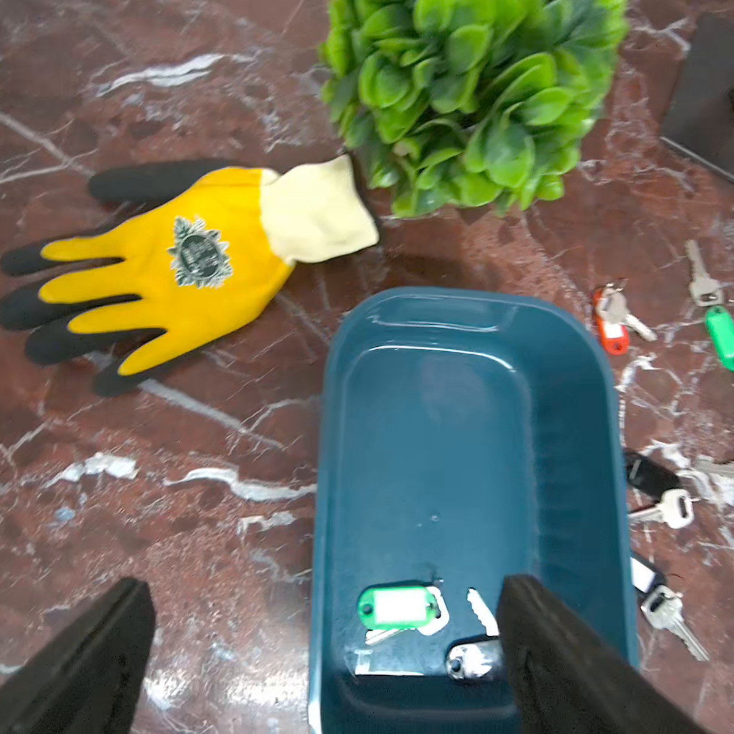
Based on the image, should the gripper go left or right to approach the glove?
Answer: Left
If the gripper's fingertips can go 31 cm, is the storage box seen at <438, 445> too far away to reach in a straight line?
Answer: Nope
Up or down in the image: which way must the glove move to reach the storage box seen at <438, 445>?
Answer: Down
